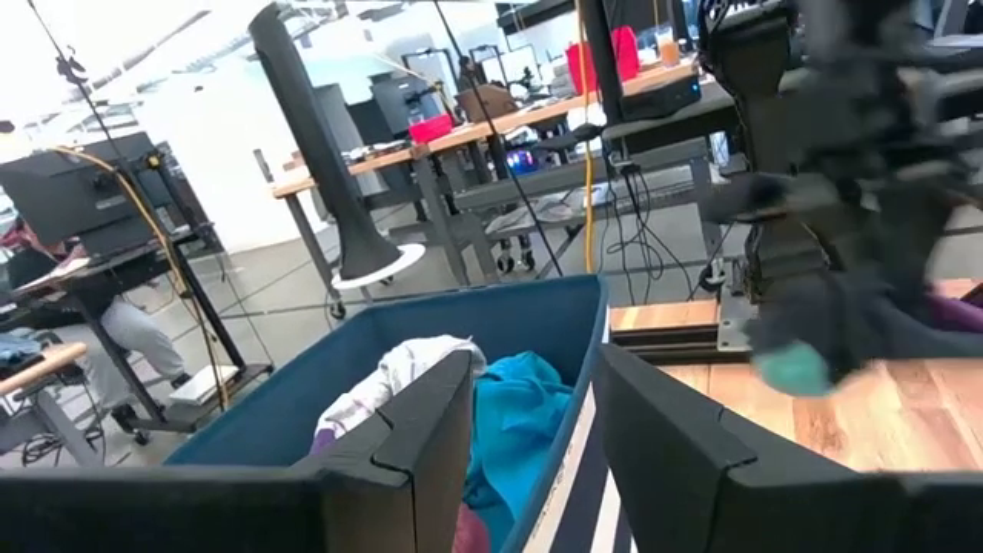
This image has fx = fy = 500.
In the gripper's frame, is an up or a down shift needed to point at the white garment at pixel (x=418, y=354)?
down
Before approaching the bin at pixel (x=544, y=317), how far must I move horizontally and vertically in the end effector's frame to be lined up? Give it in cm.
right by 3.0 cm and down by 11.9 cm
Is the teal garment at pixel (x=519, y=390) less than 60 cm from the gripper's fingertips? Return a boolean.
true
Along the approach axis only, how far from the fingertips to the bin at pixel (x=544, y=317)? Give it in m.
0.293 m
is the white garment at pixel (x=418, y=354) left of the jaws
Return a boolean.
true
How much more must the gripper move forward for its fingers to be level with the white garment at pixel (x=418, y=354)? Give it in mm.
213 mm
